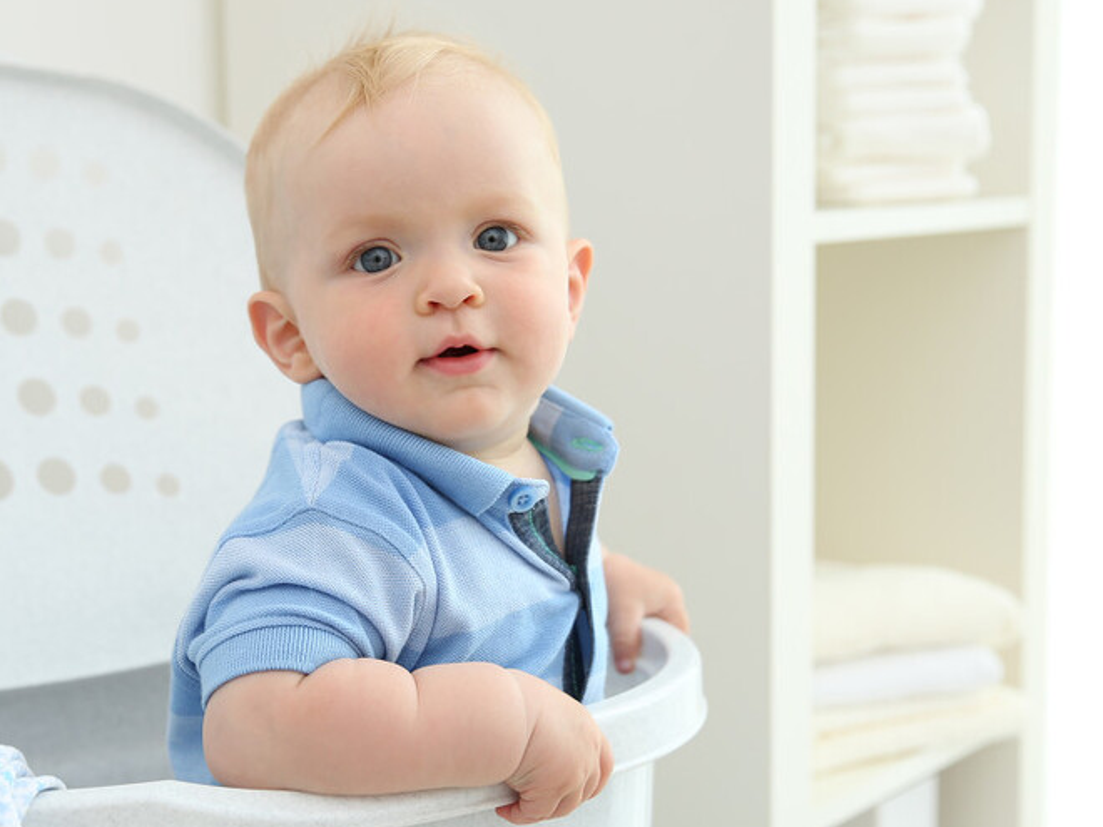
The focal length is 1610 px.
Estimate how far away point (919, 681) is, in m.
1.135
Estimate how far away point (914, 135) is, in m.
1.086
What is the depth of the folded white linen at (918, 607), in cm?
115.1
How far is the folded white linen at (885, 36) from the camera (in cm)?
108.2
